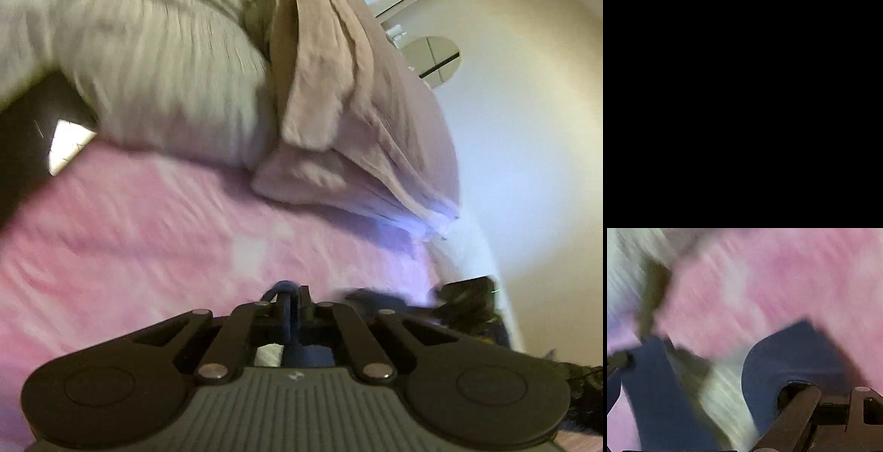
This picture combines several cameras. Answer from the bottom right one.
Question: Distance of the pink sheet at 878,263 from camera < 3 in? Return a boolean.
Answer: False

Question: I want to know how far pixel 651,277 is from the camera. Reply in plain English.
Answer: The z-distance from the camera to pixel 651,277 is 17.6 in.

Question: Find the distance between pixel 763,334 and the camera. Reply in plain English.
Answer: Pixel 763,334 appears at a camera distance of 8.8 in.

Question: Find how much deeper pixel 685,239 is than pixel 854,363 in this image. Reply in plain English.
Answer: Depth-wise, pixel 685,239 exceeds pixel 854,363 by 8.9 in.

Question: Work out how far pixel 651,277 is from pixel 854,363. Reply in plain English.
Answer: The 3D distance between pixel 651,277 and pixel 854,363 comes to 14.9 in.

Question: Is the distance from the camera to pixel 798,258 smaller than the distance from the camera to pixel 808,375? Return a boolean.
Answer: False

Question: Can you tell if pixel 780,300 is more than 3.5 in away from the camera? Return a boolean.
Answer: True

